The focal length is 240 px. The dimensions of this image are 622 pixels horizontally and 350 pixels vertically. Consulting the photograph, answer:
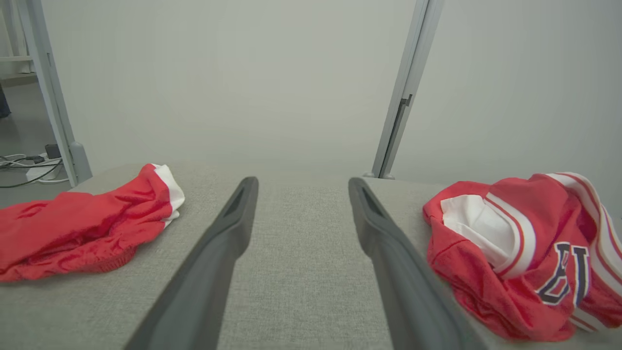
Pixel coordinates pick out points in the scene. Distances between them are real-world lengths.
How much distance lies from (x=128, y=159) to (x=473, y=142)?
1.128m

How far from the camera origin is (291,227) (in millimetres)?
306

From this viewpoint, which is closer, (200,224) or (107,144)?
(200,224)

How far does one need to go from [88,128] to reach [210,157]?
15.81 inches

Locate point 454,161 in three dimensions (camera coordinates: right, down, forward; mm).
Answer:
(474, -23, 769)

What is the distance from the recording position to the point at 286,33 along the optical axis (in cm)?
61.8

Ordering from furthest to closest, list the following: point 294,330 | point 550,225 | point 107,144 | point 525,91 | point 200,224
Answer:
point 107,144, point 525,91, point 200,224, point 550,225, point 294,330

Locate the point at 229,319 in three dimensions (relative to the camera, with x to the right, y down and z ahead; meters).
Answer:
(-0.067, 0.128, 0.198)

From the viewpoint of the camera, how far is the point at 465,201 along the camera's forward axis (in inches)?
12.12

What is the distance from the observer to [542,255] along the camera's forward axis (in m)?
0.208

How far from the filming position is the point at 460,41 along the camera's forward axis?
61.6 cm

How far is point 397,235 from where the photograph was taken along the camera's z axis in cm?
7.3

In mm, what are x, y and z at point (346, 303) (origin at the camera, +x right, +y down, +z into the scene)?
(35, 126, 221)

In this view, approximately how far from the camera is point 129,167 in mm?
442

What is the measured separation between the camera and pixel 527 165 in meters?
0.765

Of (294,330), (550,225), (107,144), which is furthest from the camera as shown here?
(107,144)

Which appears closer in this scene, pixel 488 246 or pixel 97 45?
pixel 488 246

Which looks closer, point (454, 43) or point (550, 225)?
point (550, 225)

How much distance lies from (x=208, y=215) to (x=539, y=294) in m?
0.358

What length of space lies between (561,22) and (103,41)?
123.8cm

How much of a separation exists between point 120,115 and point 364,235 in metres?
0.897

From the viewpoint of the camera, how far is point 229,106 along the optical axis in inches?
27.72

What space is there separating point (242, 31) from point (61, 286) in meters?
0.626
